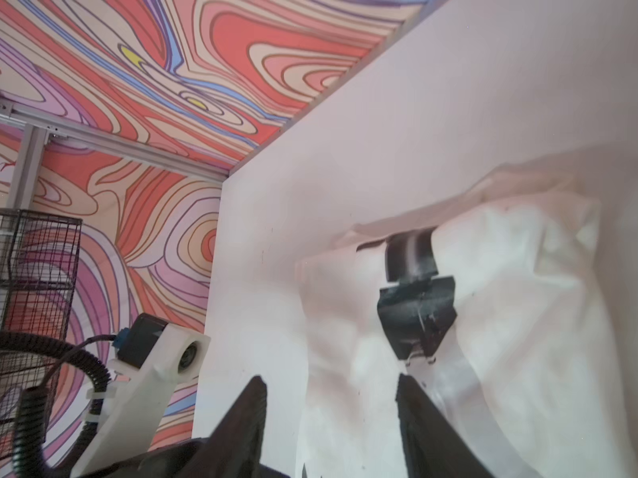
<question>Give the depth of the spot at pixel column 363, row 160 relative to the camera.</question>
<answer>0.297 metres</answer>
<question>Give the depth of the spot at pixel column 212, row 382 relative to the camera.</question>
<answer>0.587 metres</answer>
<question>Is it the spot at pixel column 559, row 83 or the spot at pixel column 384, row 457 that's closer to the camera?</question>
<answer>the spot at pixel column 559, row 83</answer>
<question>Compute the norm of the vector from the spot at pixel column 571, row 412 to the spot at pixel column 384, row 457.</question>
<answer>0.119 metres</answer>
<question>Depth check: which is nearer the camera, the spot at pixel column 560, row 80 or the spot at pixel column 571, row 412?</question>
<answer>the spot at pixel column 571, row 412</answer>
